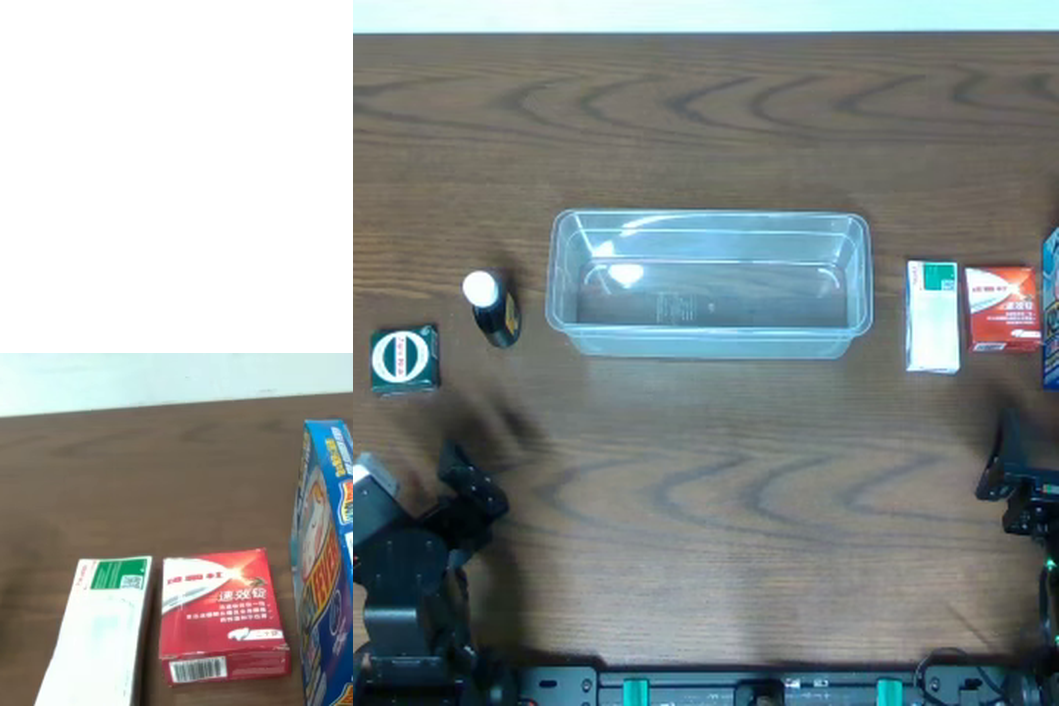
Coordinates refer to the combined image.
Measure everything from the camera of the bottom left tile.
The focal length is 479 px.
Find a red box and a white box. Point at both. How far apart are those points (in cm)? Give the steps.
Red box: pixel (221, 616), depth ≈ 27.3 cm
White box: pixel (102, 659), depth ≈ 26.5 cm
Offset in the image plane ≈ 7.0 cm
Depth offset = 27.3 - 26.5 = 0.8 cm
Distance = sqrt(offset in the image plane^2 + depth offset^2) = sqrt(7.0^2 + 0.8^2) = 7.0 cm
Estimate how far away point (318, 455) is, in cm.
26.7
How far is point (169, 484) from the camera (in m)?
0.446
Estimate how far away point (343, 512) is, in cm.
22.3
